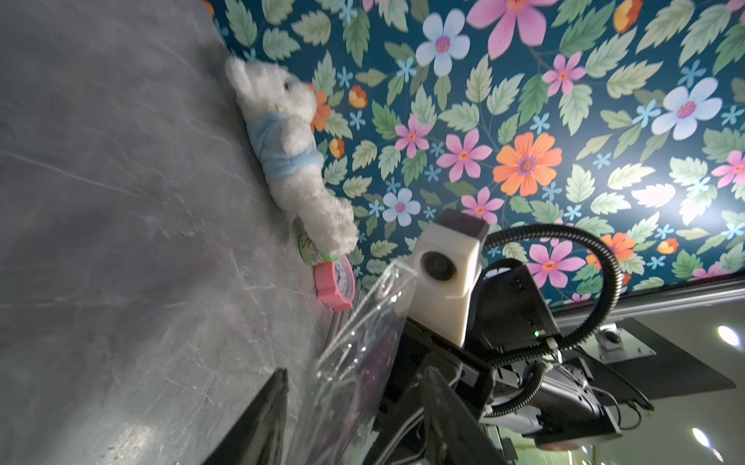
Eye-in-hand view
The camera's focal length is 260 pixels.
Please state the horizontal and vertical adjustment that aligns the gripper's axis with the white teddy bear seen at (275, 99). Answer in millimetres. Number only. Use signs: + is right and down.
(-120, -81)
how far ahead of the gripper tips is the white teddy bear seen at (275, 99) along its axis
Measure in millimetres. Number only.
350
